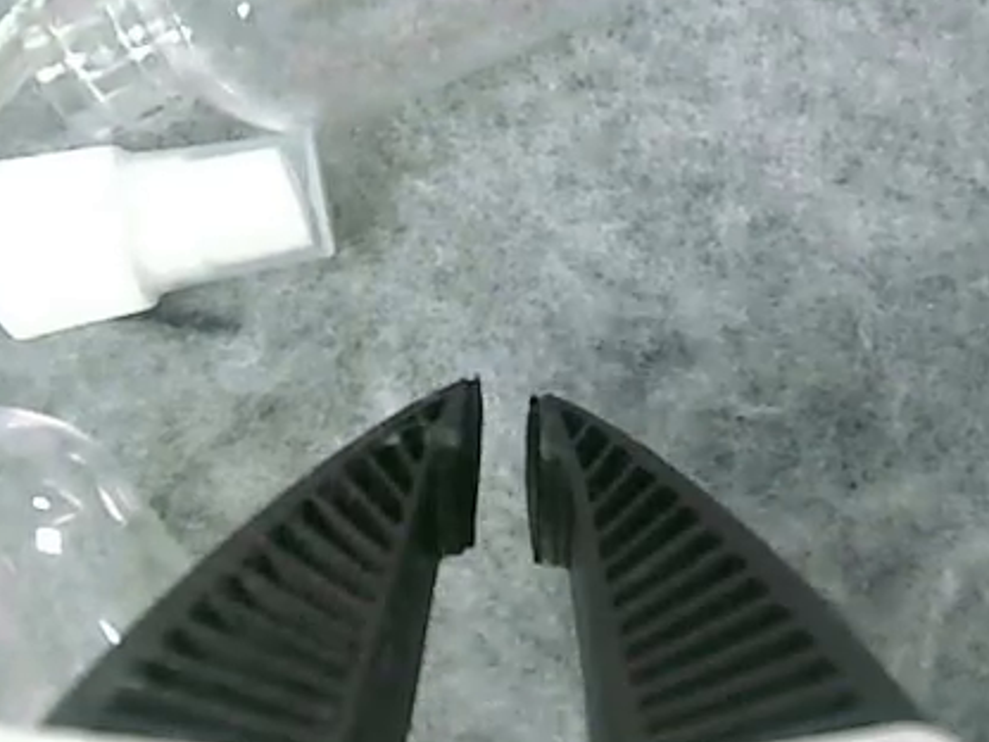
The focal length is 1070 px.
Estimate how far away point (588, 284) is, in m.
0.151
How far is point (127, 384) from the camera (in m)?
0.150
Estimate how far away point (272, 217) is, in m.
0.145
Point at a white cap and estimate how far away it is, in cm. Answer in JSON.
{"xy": [77, 239], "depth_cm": 13.8}
